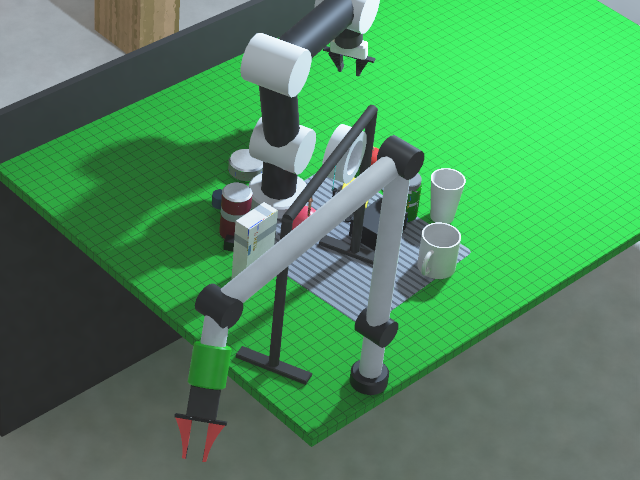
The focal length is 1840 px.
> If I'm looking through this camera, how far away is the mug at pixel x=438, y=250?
3.96 m
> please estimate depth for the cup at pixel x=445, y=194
4.08 m
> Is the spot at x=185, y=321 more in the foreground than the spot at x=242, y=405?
Yep
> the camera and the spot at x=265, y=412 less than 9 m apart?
Yep
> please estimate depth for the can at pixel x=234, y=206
3.97 m
